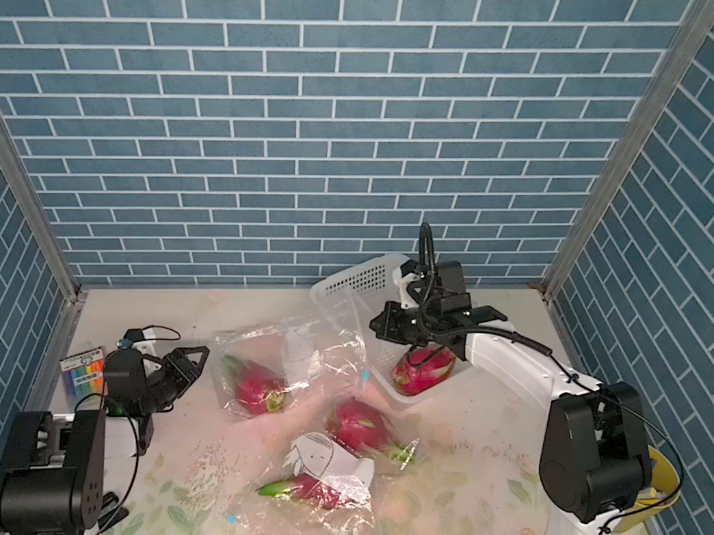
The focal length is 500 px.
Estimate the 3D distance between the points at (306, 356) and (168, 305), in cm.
40.2
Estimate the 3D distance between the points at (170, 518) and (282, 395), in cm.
29.1
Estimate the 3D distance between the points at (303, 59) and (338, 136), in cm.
15.5
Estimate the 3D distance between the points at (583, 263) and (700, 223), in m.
0.34
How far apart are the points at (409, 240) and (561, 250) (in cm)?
36.6
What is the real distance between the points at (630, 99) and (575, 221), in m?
0.27
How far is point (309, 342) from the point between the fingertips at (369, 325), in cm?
13.8
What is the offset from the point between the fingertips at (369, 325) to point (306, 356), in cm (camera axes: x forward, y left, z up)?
5.7, 11.8, -6.1
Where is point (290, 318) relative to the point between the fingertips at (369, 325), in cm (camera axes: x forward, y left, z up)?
6.1, 15.1, 1.5
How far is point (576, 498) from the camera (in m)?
0.52
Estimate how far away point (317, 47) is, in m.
0.84
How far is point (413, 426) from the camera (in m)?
1.00
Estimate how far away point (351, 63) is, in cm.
85.9
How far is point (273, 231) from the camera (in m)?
1.14
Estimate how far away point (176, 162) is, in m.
1.01
